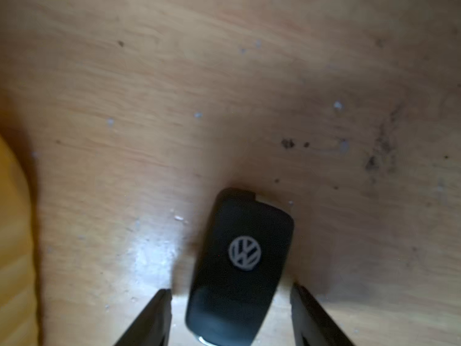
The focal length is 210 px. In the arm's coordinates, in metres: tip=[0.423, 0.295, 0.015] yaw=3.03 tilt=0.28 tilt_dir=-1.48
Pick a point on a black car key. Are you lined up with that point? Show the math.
Black car key: at (242, 264)
Spot straight below the gripper: (227, 298)
Gap right in the image ~ 0.006 m
Gap up in the image ~ 0.025 m
Image right, in the arm's axes = (cos(yaw), sin(yaw)) = (cos(3.03), sin(3.03)) = (-0.994, 0.111)
Image up, in the arm's axes = (-sin(yaw), cos(yaw)) = (-0.111, -0.994)
Move = gap right * image right + gap up * image up = 0.006 * (-0.994, 0.111) + 0.025 * (-0.111, -0.994) = (-0.009, -0.024) m
New position = tip + move = (0.423, 0.295) + (-0.009, -0.024) = (0.414, 0.271) m
Length of the move = sqrt((-0.009)**2 + (-0.024)**2) = 0.026 m
Lined up (within 0.02 m)? 0.026 >= 0.02, so no
